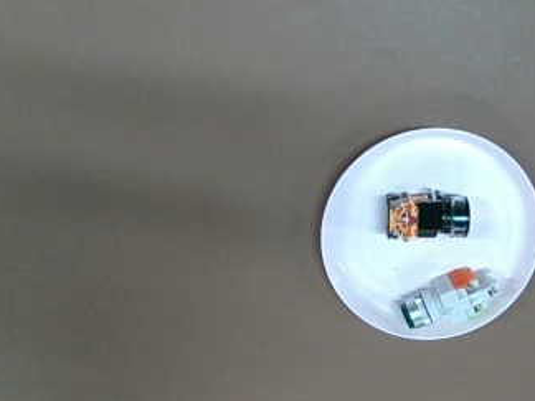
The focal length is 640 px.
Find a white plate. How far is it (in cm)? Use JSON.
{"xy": [372, 268], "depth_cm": 55.4}
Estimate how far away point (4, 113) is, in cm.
52.7
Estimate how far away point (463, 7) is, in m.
0.503
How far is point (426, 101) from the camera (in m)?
0.522
